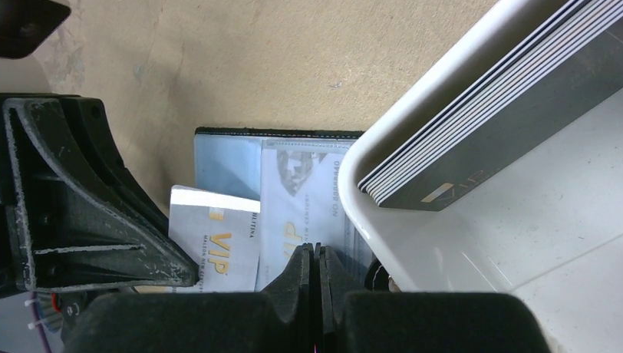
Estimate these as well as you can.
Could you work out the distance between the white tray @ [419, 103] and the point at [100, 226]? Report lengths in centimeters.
17.8
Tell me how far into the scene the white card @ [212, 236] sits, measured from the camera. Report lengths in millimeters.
192
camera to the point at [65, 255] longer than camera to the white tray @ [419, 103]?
yes
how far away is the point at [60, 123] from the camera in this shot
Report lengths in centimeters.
17.1
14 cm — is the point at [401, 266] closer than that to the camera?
yes
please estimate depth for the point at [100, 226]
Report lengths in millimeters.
182
